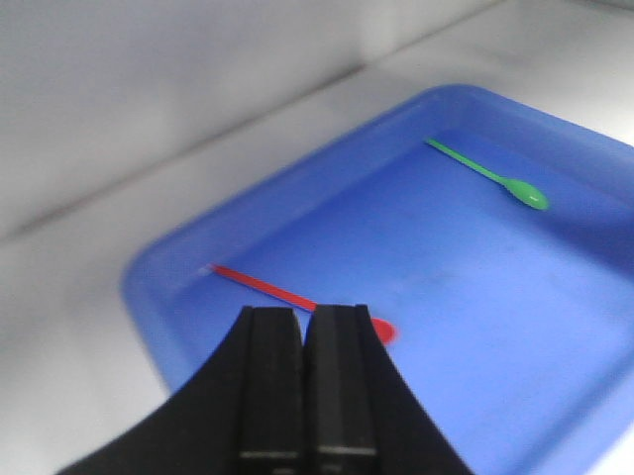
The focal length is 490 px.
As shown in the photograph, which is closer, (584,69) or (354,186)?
(354,186)

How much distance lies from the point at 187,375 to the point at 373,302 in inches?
4.68

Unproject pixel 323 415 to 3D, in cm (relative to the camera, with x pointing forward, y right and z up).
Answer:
(7.7, 0.3, -3.1)

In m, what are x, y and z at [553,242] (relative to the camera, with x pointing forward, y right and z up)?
(0.318, 0.160, -0.018)

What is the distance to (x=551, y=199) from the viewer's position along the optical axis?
1.143 ft

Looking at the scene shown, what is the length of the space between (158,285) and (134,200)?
5.57 inches

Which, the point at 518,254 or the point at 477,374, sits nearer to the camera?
the point at 477,374

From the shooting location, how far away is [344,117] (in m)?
0.49

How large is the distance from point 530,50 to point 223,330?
0.44 meters

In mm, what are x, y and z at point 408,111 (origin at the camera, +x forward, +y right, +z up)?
(415, 87, 88)

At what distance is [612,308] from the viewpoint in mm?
275

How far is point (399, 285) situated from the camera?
31.3 centimetres

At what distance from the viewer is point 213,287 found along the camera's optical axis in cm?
33.9

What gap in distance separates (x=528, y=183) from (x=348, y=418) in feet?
1.05

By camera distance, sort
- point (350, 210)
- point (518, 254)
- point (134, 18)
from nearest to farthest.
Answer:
point (518, 254), point (350, 210), point (134, 18)

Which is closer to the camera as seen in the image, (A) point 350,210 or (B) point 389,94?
(A) point 350,210

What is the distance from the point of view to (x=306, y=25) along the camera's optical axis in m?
0.50

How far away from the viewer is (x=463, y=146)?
410 millimetres

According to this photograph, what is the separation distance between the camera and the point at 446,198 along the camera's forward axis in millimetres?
367

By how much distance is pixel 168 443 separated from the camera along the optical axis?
7.1cm

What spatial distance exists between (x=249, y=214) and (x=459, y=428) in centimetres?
20.0

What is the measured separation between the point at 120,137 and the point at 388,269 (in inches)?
11.02

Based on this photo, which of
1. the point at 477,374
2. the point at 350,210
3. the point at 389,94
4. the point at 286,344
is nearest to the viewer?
the point at 286,344
